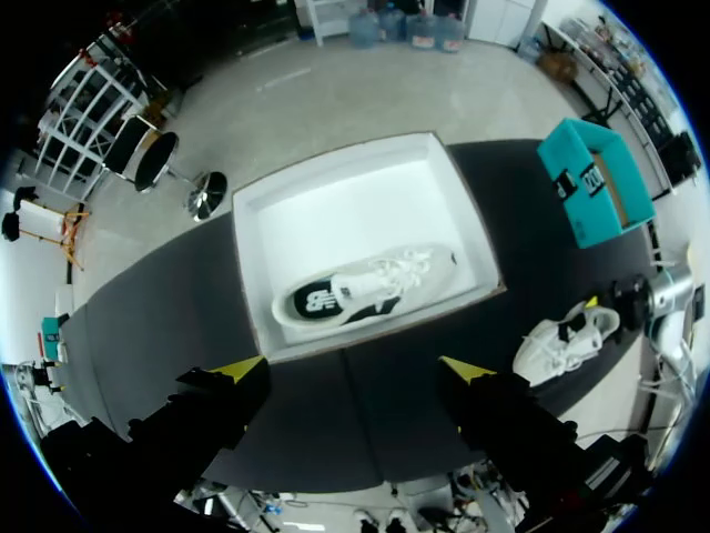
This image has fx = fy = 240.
* **estimated 3D distance, the spot at pixel x=317, y=247 to the spot at pixel x=191, y=167:** 1817 mm
* **true distance the spot at pixel x=286, y=208 to the spot at pixel x=253, y=350:** 289 mm
* **d(the spot at pixel x=358, y=283, the spot at pixel x=323, y=77):** 2006 mm
* **lens-to-spot at pixel x=317, y=247 distance:** 425 mm
* **farther object (the spot at pixel x=191, y=167 | the spot at pixel x=286, y=208):** the spot at pixel x=191, y=167
* **the spot at pixel x=358, y=283 depth from viewpoint:** 326 mm
* **camera-to-spot at pixel x=323, y=77 distance:** 1444 mm
* **farther one between the spot at pixel x=253, y=350 and the spot at pixel x=320, y=90:** the spot at pixel x=320, y=90
